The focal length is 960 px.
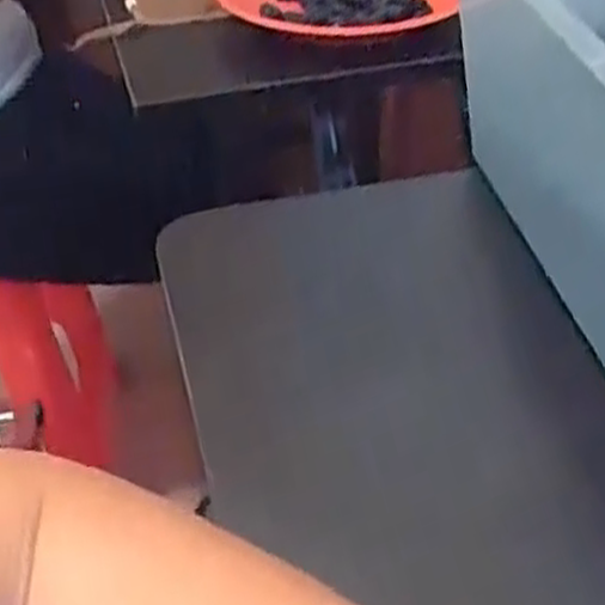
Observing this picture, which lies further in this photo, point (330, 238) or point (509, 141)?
point (330, 238)

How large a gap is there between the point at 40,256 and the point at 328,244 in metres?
0.521

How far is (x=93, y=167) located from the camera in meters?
0.943

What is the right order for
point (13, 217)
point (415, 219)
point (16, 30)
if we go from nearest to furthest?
1. point (415, 219)
2. point (16, 30)
3. point (13, 217)

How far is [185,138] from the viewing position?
0.899m

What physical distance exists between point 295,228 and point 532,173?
0.151m

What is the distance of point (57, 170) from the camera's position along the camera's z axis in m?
0.956

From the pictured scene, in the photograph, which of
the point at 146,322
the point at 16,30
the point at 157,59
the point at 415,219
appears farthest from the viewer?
the point at 146,322

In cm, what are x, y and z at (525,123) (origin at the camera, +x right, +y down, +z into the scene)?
(11.2, -9.0, 48.3)

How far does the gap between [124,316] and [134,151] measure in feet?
1.833

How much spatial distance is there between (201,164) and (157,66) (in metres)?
0.157

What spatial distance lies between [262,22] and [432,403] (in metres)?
0.314

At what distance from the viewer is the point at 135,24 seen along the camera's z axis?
2.594 ft

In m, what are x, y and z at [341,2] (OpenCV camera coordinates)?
(0.030, -0.235, 0.758)

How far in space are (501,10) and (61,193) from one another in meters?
0.586

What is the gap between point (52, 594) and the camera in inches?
9.95

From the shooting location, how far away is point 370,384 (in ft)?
2.031

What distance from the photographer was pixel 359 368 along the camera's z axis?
61.8 cm

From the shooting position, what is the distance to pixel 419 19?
687 mm

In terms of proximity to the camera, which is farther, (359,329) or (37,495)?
(359,329)

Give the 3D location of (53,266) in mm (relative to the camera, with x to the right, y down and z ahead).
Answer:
(-264, -39, 1014)

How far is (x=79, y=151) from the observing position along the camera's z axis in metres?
0.932

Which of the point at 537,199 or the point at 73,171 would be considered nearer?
the point at 537,199
